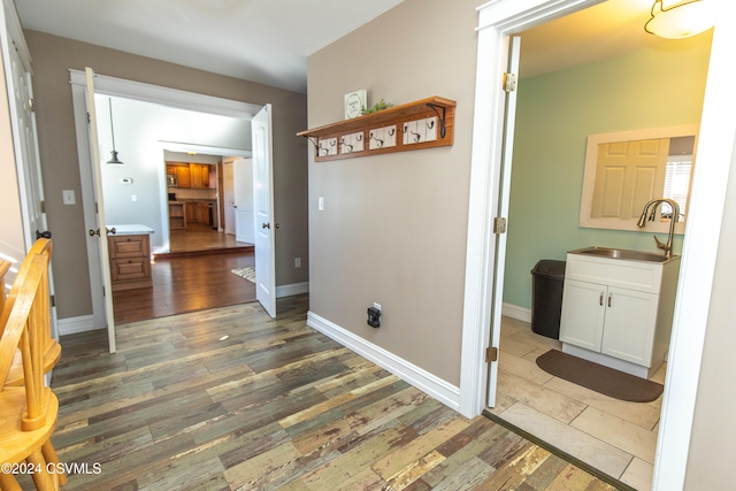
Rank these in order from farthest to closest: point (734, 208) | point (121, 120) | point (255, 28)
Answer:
point (121, 120)
point (255, 28)
point (734, 208)

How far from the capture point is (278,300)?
4.05 meters

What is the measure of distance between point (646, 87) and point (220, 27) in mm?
3229

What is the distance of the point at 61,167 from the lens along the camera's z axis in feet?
9.43

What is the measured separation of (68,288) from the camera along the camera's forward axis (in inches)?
118

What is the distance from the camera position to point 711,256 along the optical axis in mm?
1140

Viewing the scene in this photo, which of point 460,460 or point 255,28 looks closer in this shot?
point 460,460

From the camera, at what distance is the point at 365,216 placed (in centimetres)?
256

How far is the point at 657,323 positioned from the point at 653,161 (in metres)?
1.25

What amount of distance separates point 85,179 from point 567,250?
430cm

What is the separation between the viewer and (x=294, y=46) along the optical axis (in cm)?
285

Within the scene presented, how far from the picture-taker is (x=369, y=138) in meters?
2.42

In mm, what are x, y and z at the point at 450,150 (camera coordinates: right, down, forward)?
(460, -534, 1938)

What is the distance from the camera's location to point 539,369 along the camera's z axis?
8.18 feet

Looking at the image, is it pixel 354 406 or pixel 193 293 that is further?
pixel 193 293

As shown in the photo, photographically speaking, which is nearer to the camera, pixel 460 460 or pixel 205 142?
pixel 460 460

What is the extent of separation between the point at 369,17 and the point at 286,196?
88.0 inches

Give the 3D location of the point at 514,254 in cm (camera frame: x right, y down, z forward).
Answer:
(151, 9, 357)

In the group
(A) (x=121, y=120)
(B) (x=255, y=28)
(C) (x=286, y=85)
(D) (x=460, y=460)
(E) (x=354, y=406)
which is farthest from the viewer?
(A) (x=121, y=120)

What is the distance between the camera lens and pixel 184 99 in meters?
3.34

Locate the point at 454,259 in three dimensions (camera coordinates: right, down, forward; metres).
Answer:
(0.49, 0.08, 1.96)

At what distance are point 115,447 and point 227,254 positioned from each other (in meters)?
5.91

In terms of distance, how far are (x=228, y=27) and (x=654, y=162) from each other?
3.37 metres
